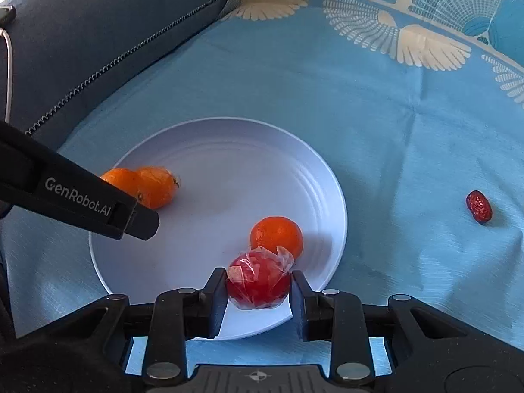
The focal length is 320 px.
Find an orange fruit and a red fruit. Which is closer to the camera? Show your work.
Orange fruit: at (270, 232), depth ≈ 21.3 cm
Red fruit: at (478, 205), depth ≈ 24.2 cm
Comparison: 21.3 < 24.2
Closer: orange fruit
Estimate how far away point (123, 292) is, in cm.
19.7
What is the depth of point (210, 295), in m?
0.102
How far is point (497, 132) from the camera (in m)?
0.309
